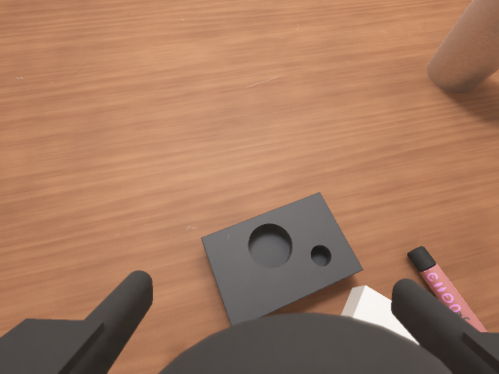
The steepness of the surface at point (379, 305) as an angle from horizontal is 0 deg.
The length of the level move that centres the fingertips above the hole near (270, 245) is 2.9 centimetres.
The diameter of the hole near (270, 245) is 2.6 centimetres.
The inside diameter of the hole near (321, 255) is 1.2 centimetres.
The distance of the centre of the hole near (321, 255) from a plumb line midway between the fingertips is 4.1 centimetres.
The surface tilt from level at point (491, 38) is 89 deg.
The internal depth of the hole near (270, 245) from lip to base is 1.0 centimetres.
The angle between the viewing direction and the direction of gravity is 25 deg.
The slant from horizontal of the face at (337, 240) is 0 deg.
